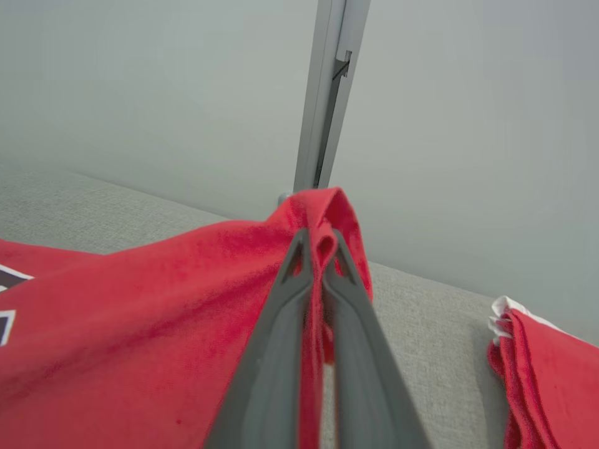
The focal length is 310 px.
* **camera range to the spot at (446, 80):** 0.39 m
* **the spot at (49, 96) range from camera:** 0.62 m
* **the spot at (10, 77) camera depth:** 0.62 m
